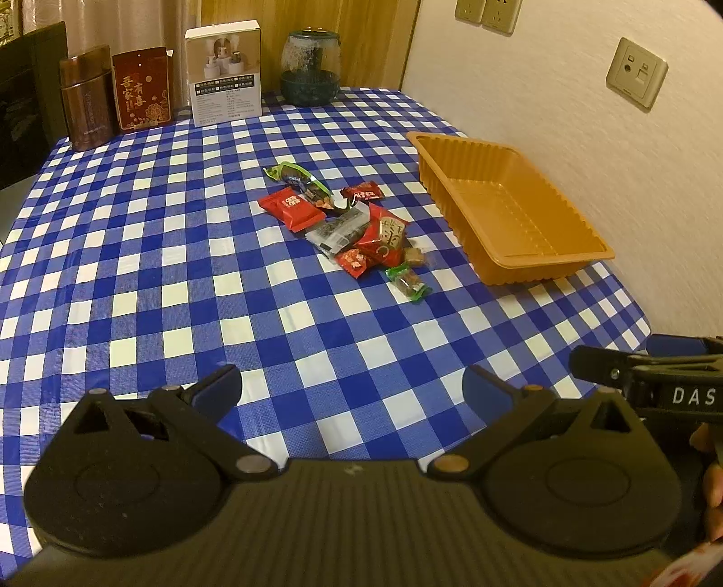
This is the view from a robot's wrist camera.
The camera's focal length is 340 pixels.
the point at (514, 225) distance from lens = 44.4 cm.
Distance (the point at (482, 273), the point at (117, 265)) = 40.3 cm.
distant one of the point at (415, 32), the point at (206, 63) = The point at (415, 32).
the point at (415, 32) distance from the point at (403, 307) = 75.2 cm.
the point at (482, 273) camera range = 34.9 cm.
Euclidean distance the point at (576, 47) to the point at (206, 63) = 62.0 cm.
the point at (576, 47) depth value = 34.1 cm.
